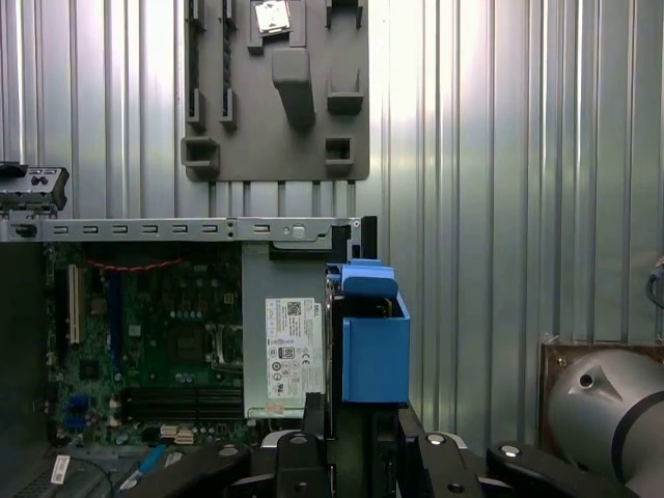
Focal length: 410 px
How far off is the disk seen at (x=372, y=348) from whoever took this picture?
118mm

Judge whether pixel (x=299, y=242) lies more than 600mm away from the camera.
no

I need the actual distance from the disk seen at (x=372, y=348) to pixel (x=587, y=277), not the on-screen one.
452mm

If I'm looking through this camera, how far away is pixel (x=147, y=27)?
464mm

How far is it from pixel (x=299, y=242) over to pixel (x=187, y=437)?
289mm

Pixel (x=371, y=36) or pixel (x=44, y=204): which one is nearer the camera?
pixel (x=44, y=204)

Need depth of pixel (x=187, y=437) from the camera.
446mm

